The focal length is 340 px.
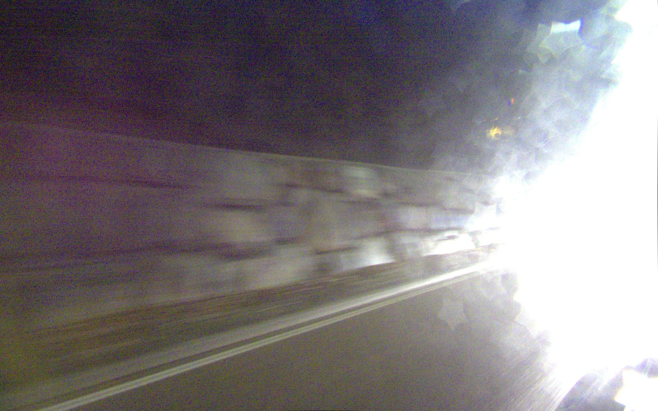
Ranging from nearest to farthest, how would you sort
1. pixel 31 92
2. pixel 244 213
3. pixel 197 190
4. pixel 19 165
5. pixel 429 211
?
pixel 19 165
pixel 197 190
pixel 244 213
pixel 31 92
pixel 429 211

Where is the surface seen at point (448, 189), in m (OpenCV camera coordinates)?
(3.41, -0.32, 9.39)

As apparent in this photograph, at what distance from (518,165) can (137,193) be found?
26.2 m

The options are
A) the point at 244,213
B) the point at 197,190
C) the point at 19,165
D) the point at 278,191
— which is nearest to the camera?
the point at 19,165

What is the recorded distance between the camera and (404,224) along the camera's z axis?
7.91 meters

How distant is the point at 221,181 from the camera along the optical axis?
498cm

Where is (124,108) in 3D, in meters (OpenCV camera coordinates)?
(-4.44, -1.99, 7.54)

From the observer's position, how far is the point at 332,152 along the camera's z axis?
11.6 meters

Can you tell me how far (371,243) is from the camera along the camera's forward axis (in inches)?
275

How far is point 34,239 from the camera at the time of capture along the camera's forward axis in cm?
350

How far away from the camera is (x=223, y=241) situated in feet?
15.9

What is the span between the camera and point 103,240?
3907mm

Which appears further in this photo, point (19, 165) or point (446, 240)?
point (446, 240)

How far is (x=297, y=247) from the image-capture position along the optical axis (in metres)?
5.76

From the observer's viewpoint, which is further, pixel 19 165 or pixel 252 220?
pixel 252 220

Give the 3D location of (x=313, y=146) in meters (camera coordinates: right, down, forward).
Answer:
(-0.37, -1.72, 11.00)

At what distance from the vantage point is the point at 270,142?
9.93 m

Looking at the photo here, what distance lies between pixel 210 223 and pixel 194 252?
44 cm

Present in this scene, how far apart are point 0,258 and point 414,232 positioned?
7280mm

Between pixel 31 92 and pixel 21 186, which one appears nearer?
pixel 21 186

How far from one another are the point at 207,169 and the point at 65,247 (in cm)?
190

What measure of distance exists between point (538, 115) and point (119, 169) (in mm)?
22489

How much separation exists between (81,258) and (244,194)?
2171 millimetres
